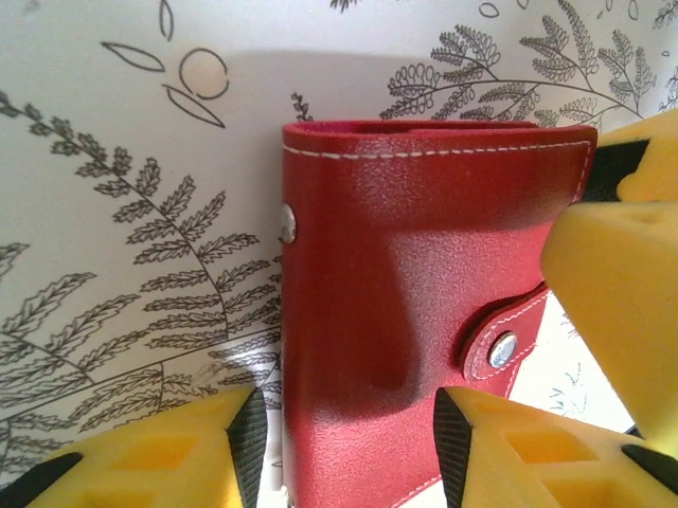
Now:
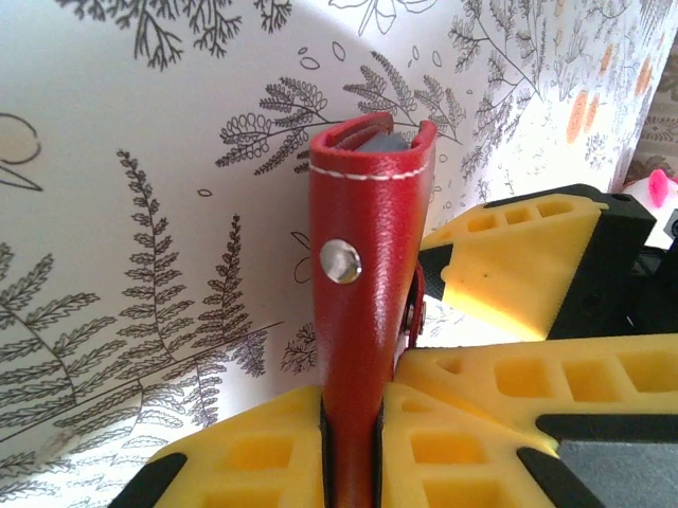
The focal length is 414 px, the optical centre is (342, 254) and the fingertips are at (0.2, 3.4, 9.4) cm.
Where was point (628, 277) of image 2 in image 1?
out of view
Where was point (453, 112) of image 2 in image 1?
[641, 78]
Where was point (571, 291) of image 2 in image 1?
out of view
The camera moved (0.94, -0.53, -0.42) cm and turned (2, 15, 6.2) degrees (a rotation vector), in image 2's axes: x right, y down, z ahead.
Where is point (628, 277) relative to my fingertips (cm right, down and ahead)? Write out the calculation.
Same point in image 1: out of view, so can't triangulate
Depth by eye ≈ 13.6 cm
Right of the camera = (x - centre x) × depth / focal length = (628 - 342) × 13.6 / 414 = 9.4 cm
Down from the camera = (y - centre y) × depth / focal length = (277 - 254) × 13.6 / 414 = 0.8 cm
From the fingertips = (right, down, depth) - fingertips = (9.4, 0.8, 13.6) - (0.2, 3.4, 9.4) = (9.2, -2.6, 4.2) cm
Would closing now pinch that exact spot? no
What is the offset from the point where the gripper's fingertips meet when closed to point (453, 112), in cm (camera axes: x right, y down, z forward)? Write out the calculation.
Same point in image 1: (641, 78)
Lens distortion: small
Without the rotation = (641, 78) rotated by (-2, -15, -6.2) degrees = (481, 94)
Disparity in x = 481 - 453 = 28 px
Pixels from centre = 481 - 342 = 139 px
Depth = (focal length × move right - pixels from centre × move ahead) / disparity = (414 × 0.94 - 139 × (-0.42)) / 28 = (389.16 - (-58.38)) / 28 = 447.54 / 28 = 16.0 cm
Right of the camera = (x - centre x) × depth / focal length = (453 - 342) × 16.0 / 414 = 4.3 cm
Down from the camera = (y - centre y) × depth / focal length = (112 - 254) × 16.0 / 414 = -5.5 cm
From the fingertips = (right, down, depth) - fingertips = (4.3, -5.5, 16.0) - (0.2, 3.4, 9.4) = (4.1, -8.9, 6.6) cm
Would closing now pinch that exact spot? no
